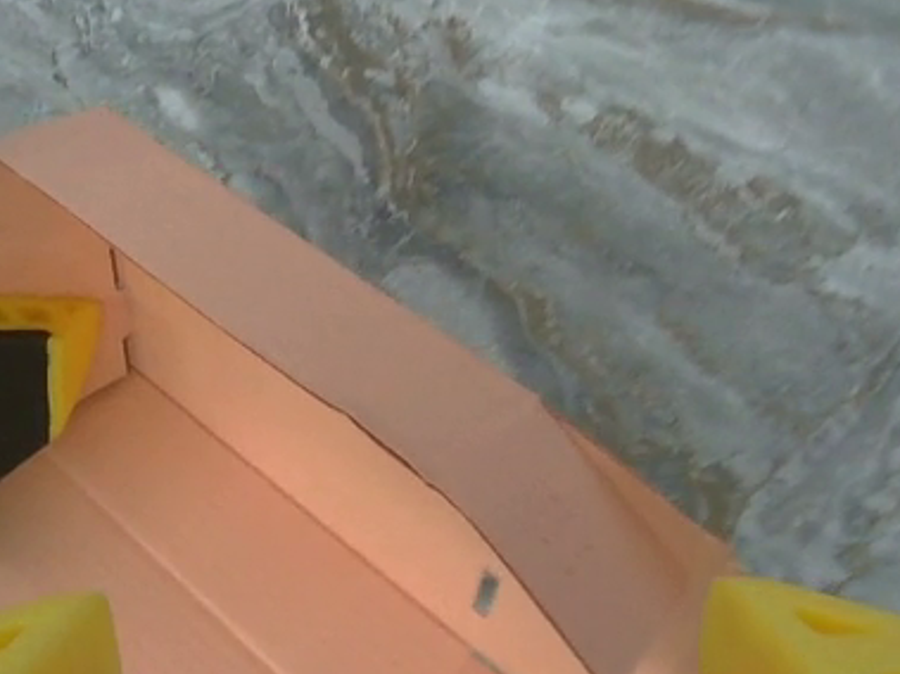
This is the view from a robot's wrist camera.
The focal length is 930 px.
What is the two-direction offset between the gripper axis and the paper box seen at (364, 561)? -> You'd move 0.010m to the left and 0.115m down.
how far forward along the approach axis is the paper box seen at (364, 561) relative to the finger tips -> Roughly 0.136m ahead of the tips.
